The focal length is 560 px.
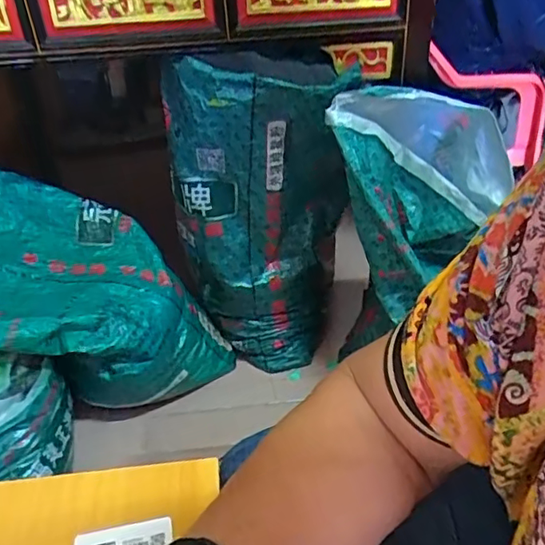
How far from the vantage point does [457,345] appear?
278 millimetres

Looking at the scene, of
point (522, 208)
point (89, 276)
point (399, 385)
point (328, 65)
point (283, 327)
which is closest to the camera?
point (522, 208)

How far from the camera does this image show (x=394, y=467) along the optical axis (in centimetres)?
32.0

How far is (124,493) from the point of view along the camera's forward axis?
14.48 inches

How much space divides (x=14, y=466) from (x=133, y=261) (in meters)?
0.39

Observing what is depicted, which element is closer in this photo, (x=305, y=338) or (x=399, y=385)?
(x=399, y=385)

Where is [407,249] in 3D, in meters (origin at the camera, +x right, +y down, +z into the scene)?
(0.205, -0.035, 0.850)

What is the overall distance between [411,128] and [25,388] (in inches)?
30.28

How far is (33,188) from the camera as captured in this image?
3.491 feet

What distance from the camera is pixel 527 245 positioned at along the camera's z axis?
236 millimetres

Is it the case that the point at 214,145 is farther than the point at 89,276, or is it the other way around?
the point at 89,276

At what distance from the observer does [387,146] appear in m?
0.88

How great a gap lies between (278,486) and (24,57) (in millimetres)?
784

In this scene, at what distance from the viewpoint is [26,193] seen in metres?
1.06

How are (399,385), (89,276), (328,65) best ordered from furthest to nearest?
(89,276) > (328,65) > (399,385)

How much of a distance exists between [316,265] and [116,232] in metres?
0.40

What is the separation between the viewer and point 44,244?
1039 millimetres

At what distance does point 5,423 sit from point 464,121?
2.940 feet

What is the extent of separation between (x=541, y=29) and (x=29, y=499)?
1.16m

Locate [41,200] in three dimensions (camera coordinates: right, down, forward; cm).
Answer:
(-44.1, -13.8, 106.3)

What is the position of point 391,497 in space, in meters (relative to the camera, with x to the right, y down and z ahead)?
(0.067, 0.128, 0.317)

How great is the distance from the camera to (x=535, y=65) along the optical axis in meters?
1.12
